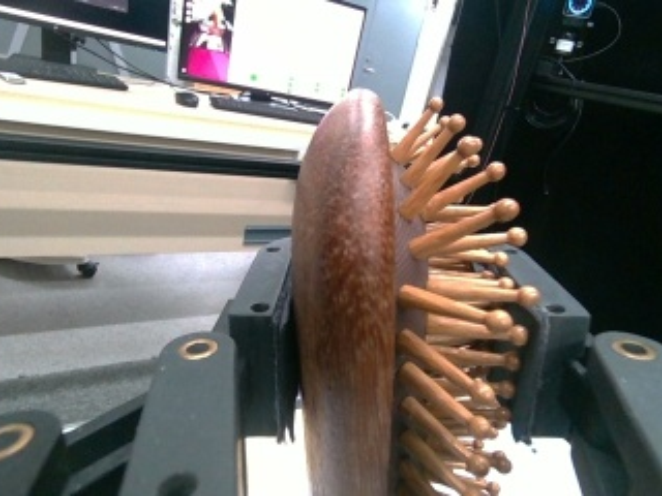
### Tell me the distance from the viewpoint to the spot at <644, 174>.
43in.

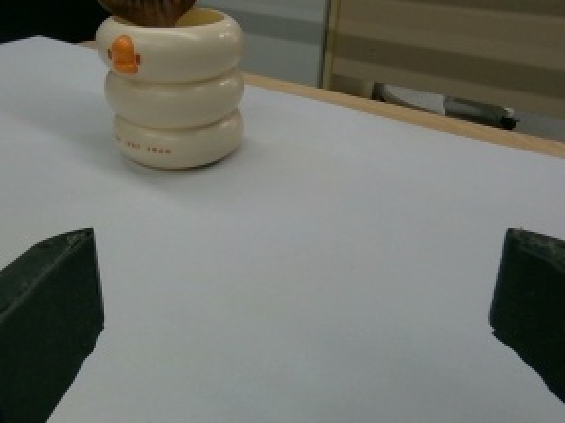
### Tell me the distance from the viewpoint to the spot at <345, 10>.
56in.

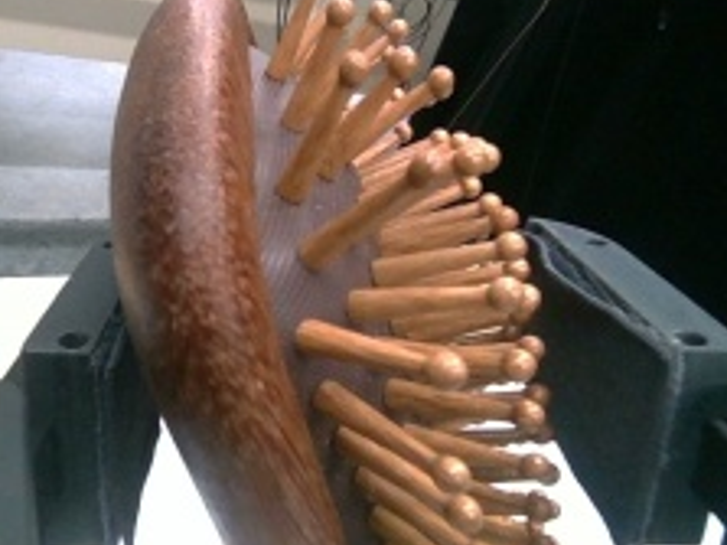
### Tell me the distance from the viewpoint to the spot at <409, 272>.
4in.

